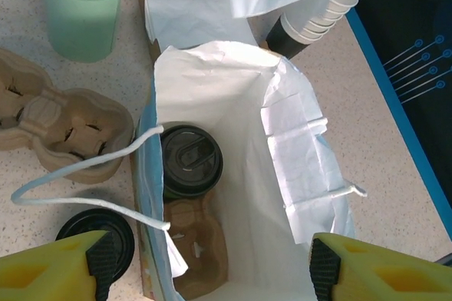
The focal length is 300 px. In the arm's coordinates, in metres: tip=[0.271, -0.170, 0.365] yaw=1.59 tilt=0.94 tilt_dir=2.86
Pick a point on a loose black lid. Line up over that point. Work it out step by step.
Loose black lid: at (121, 240)
Where the gripper would land: (110, 259)
Offset right in the picture: about 0.007 m
Offset up in the picture: about 0.022 m
Picture right, in the arm's axes = (cos(yaw), sin(yaw)) = (cos(1.59), sin(1.59)) = (-0.019, 1.000)
Picture up, in the arm's axes = (-sin(yaw), cos(yaw)) = (-1.000, -0.019)
Move = offset right * picture right + offset up * picture up = 0.007 * (-0.019, 1.000) + 0.022 * (-1.000, -0.019) = (-0.022, 0.007) m
Goal = tip + move = (0.271, -0.170) + (-0.022, 0.007) = (0.249, -0.163) m
Distance to move = sqrt((-0.022)^2 + 0.007^2) = 0.023 m
Lined up before the move (within 0.02 m)? 0.023 >= 0.02, so no
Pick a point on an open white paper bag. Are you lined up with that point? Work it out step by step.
Open white paper bag: at (298, 152)
Where the gripper would land: (110, 259)
Offset right in the picture: about 0.131 m
Offset up in the picture: about 0.089 m
Picture right, in the arm's axes = (cos(yaw), sin(yaw)) = (cos(1.59), sin(1.59)) = (-0.019, 1.000)
Picture up, in the arm's axes = (-sin(yaw), cos(yaw)) = (-1.000, -0.019)
Move = offset right * picture right + offset up * picture up = 0.131 * (-0.019, 1.000) + 0.089 * (-1.000, -0.019) = (-0.091, 0.129) m
Goal = tip + move = (0.271, -0.170) + (-0.091, 0.129) = (0.180, -0.041) m
Distance to move = sqrt((-0.091)^2 + 0.129^2) = 0.158 m
Lined up (within 0.02 m)? 0.158 >= 0.02, so no
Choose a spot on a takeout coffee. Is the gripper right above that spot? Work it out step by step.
Takeout coffee: at (189, 160)
Where the gripper would land: (110, 259)
Offset right in the picture: about 0.065 m
Offset up in the picture: about 0.109 m
Picture right, in the arm's axes = (cos(yaw), sin(yaw)) = (cos(1.59), sin(1.59)) = (-0.019, 1.000)
Picture up, in the arm's axes = (-sin(yaw), cos(yaw)) = (-1.000, -0.019)
Move = offset right * picture right + offset up * picture up = 0.065 * (-0.019, 1.000) + 0.109 * (-1.000, -0.019) = (-0.110, 0.063) m
Goal = tip + move = (0.271, -0.170) + (-0.110, 0.063) = (0.161, -0.107) m
Distance to move = sqrt((-0.110)^2 + 0.063^2) = 0.127 m
Lined up (within 0.02 m)? 0.127 >= 0.02, so no
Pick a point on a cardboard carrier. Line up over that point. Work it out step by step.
Cardboard carrier: at (200, 242)
Where the gripper would land: (110, 259)
Offset right in the picture: about 0.122 m
Offset up in the picture: about 0.026 m
Picture right, in the arm's axes = (cos(yaw), sin(yaw)) = (cos(1.59), sin(1.59)) = (-0.019, 1.000)
Picture up, in the arm's axes = (-sin(yaw), cos(yaw)) = (-1.000, -0.019)
Move = offset right * picture right + offset up * picture up = 0.122 * (-0.019, 1.000) + 0.026 * (-1.000, -0.019) = (-0.028, 0.122) m
Goal = tip + move = (0.271, -0.170) + (-0.028, 0.122) = (0.243, -0.048) m
Distance to move = sqrt((-0.028)^2 + 0.122^2) = 0.125 m
Lined up before the move (within 0.02 m)? 0.125 >= 0.02, so no
